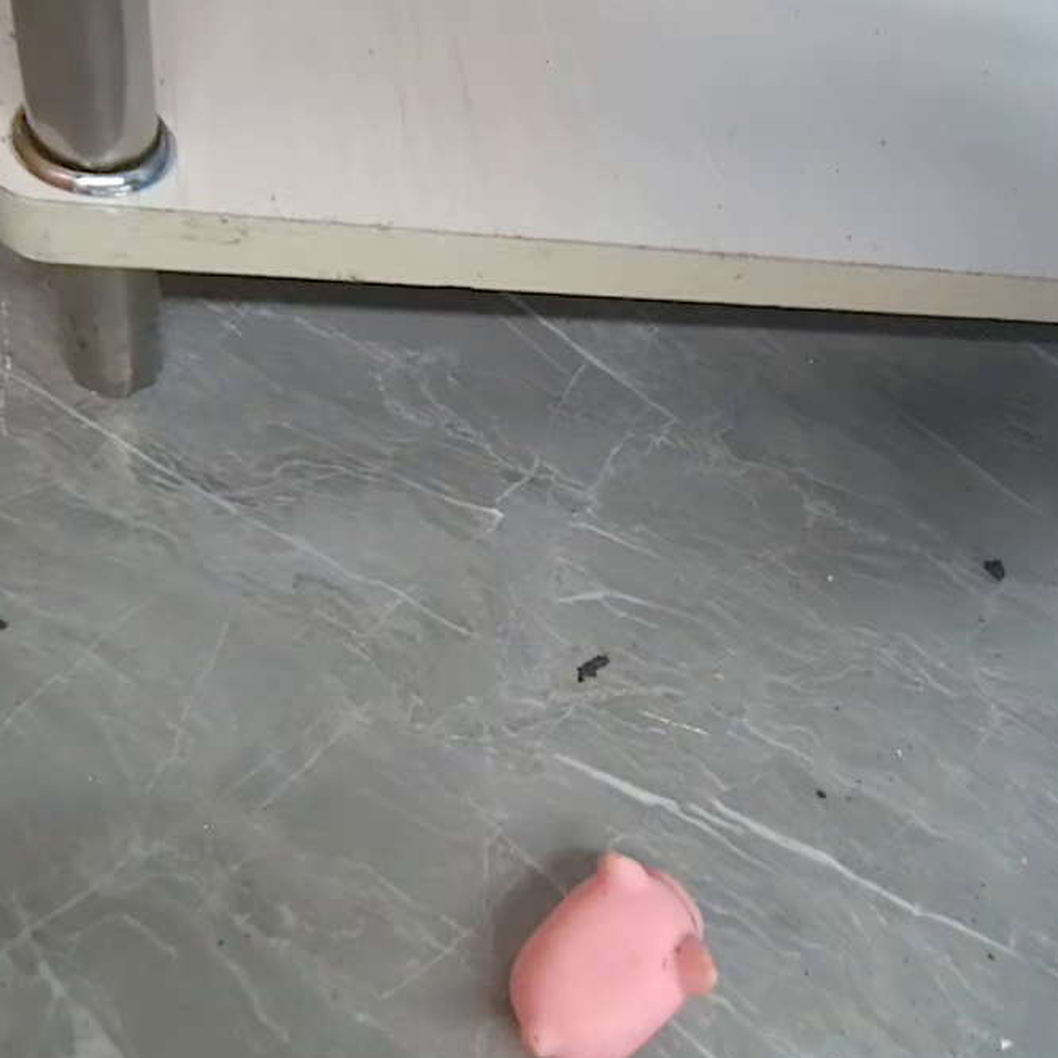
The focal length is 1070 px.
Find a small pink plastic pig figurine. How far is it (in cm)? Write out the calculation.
Pixel: (610, 961)
Edges: (523, 1031), (688, 897)
Apparent size = √((688 − 523)² + (1031 − 897)²) = 213 px
Real size ≈ 4.2 cm
Distance from the camera = focal length × real size ÷ apparent size = 1070 × 4.2 ÷ 213 = 21.1 cm
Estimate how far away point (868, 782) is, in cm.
28.2
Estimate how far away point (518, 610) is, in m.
0.276
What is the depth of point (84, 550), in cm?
24.9
